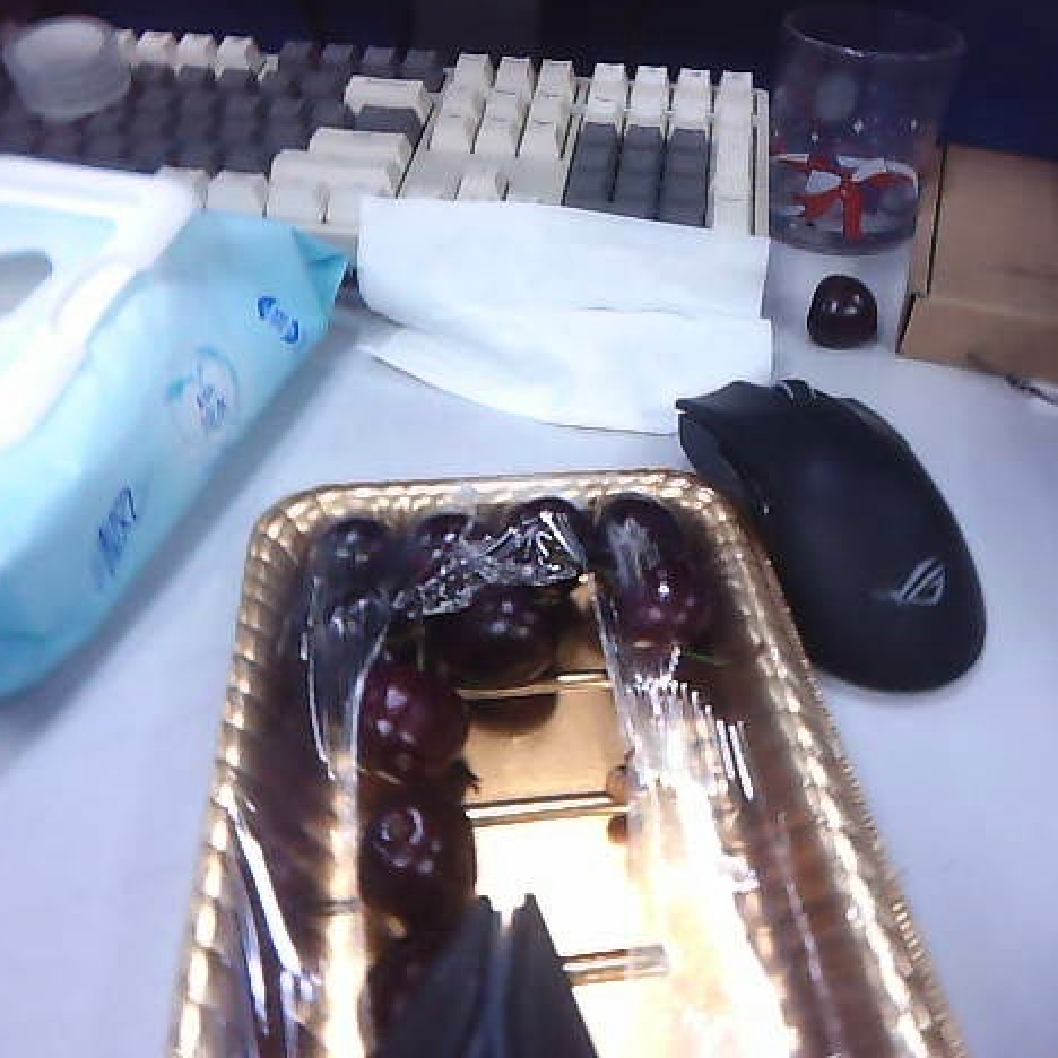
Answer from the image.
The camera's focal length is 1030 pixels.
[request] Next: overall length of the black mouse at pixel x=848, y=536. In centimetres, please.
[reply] 11.0 centimetres
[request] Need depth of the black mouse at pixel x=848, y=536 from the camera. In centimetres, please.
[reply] 28.3 centimetres
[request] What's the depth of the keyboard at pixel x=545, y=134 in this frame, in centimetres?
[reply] 44.0 centimetres
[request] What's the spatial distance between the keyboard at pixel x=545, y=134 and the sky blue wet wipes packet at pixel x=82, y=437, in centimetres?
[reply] 25.0 centimetres
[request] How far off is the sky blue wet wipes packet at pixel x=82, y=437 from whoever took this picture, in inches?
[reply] 10.5 inches
